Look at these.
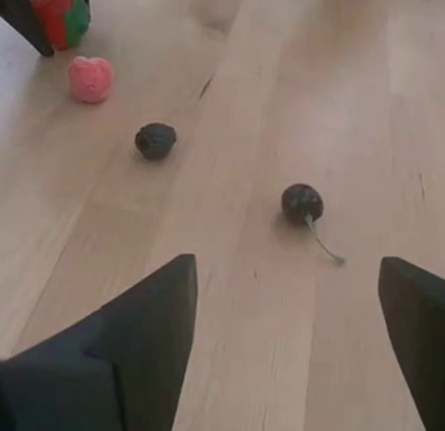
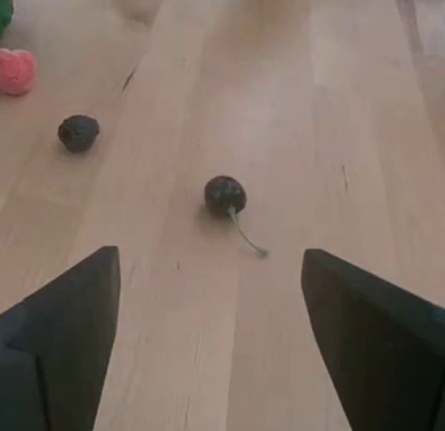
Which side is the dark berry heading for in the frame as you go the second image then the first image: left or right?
right
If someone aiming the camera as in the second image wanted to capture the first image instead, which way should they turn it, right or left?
left
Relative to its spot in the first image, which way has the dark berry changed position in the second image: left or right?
left
